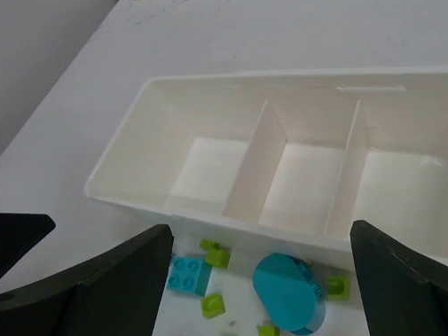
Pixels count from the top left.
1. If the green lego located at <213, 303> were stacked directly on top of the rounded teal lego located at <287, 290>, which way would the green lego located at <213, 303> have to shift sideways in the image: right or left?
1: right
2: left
1
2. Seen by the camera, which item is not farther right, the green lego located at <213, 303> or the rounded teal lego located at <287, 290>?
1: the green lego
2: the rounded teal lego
1
